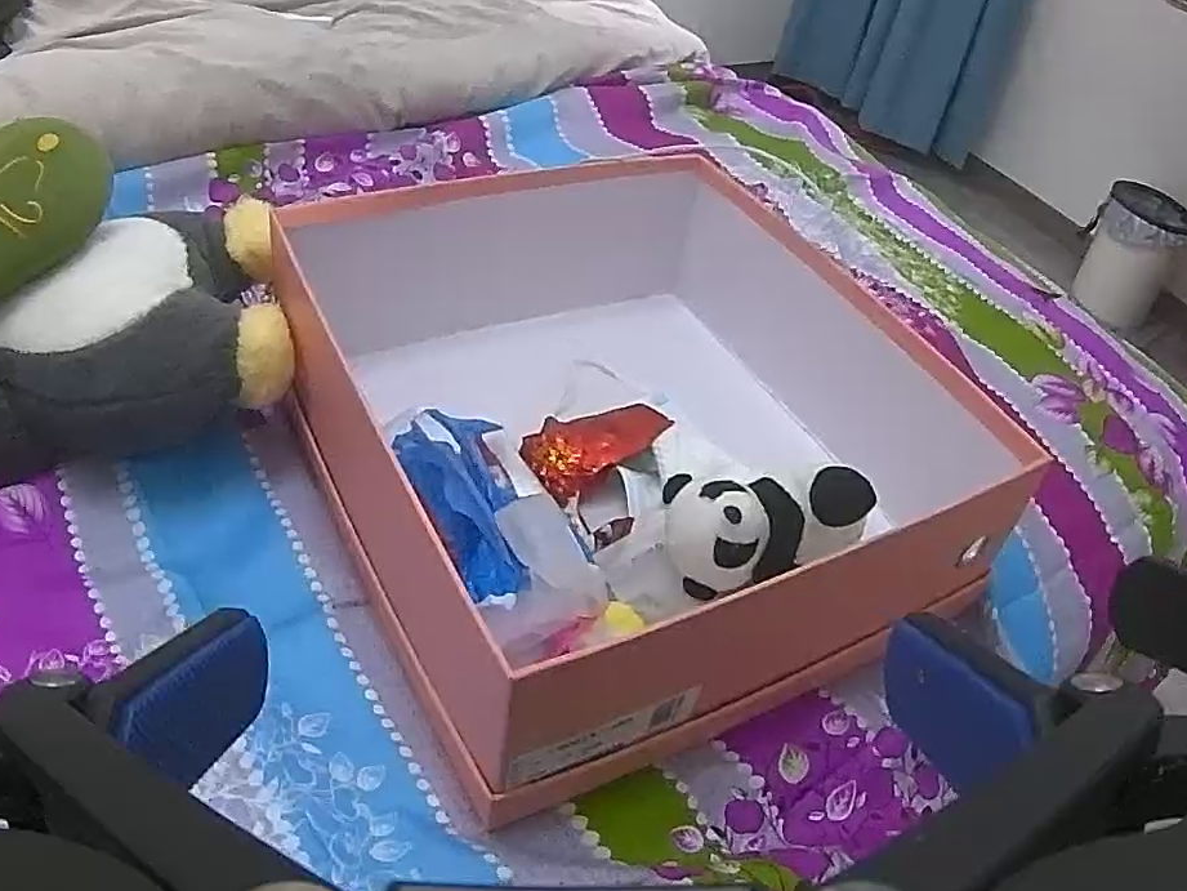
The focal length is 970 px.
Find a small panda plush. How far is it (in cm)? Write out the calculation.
Position in the image: (733, 531)
Edges: (666, 538), (863, 530)
Size in the image = √((863 - 666)² + (538 - 530)²) = 197 px
True size ≈ 10.0 cm
Depth = focal length · true size / size in the image = 970 · 10.0 / 197 = 49.2 cm
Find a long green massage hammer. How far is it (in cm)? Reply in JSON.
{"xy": [25, 200], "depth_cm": 46.2}
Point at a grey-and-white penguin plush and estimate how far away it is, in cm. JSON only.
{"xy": [132, 351], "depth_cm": 46.6}
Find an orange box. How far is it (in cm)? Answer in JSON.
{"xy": [468, 293], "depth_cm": 64.0}
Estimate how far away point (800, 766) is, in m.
0.433
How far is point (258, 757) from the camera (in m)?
0.391
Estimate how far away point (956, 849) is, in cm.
6.5
